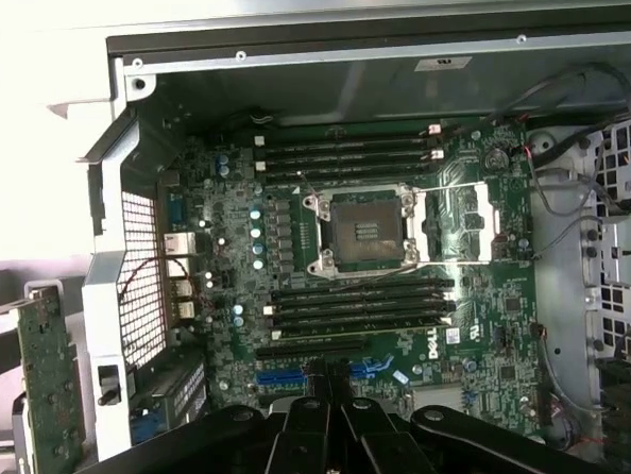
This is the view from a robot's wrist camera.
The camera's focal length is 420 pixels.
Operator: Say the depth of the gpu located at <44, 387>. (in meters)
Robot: 0.29 m.
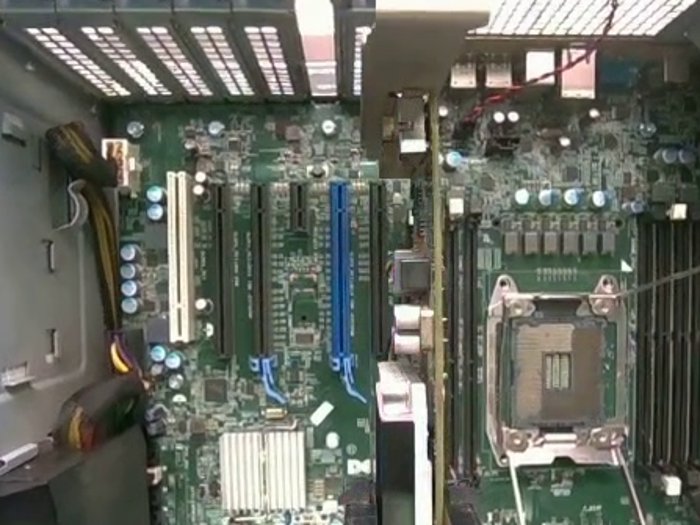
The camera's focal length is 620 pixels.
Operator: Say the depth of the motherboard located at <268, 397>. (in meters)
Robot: 0.32 m.
